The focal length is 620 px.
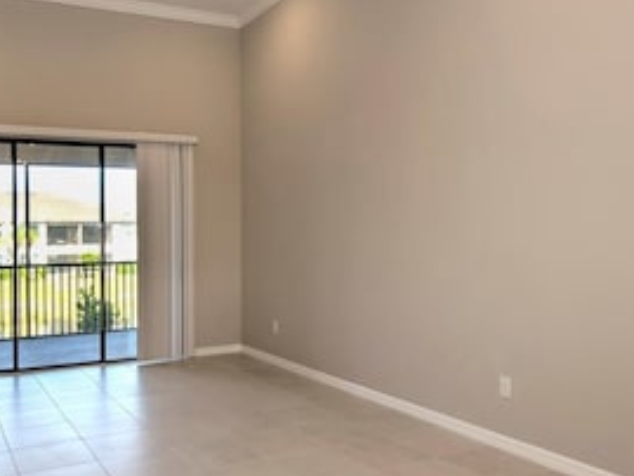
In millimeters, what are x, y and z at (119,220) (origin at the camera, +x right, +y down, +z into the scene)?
(-2002, -175, 5967)

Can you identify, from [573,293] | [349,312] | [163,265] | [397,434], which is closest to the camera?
[573,293]

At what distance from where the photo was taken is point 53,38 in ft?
17.9

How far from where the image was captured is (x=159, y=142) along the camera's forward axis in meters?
5.97

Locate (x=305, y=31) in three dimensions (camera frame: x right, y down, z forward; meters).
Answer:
(-0.15, -1.82, 5.52)

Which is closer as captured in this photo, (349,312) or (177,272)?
(349,312)

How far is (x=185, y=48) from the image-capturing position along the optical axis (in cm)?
618

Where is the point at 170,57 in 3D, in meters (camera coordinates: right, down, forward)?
(-1.50, -1.81, 6.09)

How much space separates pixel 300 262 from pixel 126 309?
6.46ft

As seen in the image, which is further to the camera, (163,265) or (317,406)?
(163,265)

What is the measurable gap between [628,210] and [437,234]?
1229 millimetres

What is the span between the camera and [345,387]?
199 inches

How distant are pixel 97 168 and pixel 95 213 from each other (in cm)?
44

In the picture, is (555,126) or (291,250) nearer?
(555,126)

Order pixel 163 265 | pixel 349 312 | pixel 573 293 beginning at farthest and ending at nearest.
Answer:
pixel 163 265 > pixel 349 312 > pixel 573 293

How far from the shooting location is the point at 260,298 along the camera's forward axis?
622 centimetres

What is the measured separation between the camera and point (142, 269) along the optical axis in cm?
588

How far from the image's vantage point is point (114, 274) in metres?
6.02

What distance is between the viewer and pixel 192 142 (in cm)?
614

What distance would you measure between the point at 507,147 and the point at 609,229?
75 centimetres

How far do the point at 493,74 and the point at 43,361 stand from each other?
15.4ft

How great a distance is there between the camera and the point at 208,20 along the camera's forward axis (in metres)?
6.33

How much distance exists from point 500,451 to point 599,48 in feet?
7.44
